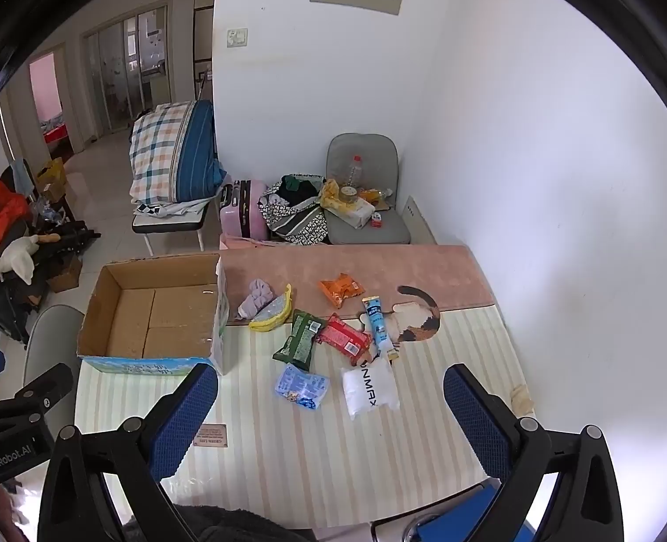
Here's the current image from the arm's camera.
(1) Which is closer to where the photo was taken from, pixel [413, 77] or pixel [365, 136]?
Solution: Pixel [413, 77]
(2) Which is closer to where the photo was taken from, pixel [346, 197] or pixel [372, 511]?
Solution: Pixel [372, 511]
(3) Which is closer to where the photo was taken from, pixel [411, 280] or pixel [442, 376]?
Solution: Pixel [442, 376]
